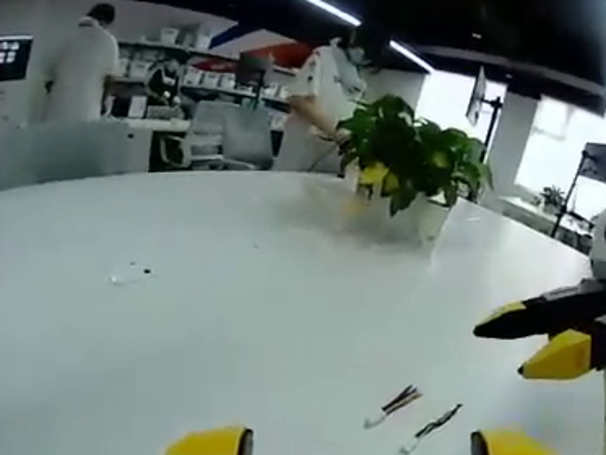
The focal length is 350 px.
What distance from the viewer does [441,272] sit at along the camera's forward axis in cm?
64.1

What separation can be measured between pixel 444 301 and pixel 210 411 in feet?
1.36

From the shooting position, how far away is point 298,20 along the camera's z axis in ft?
16.46

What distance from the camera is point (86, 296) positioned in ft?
1.18

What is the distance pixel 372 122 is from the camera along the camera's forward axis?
757 mm

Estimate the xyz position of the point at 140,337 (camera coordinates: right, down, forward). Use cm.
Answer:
(-17.7, 10.7, 31.9)

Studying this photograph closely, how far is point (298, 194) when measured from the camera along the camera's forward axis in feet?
3.33

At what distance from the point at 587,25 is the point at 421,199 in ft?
12.74

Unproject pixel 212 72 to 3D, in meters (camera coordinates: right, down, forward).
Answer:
(-1.427, -2.304, 4.600)

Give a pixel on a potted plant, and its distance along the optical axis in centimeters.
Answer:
(411, 163), 70.5 centimeters

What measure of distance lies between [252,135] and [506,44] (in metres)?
3.82

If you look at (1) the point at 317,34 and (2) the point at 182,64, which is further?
(1) the point at 317,34

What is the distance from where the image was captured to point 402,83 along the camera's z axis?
5791mm

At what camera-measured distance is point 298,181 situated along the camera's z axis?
1.21m

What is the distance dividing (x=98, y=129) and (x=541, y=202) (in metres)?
4.45

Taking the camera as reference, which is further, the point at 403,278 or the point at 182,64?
the point at 182,64

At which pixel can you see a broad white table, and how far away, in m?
(95, 342), 0.293 m

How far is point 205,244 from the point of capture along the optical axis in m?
0.57

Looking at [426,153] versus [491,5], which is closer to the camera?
[426,153]
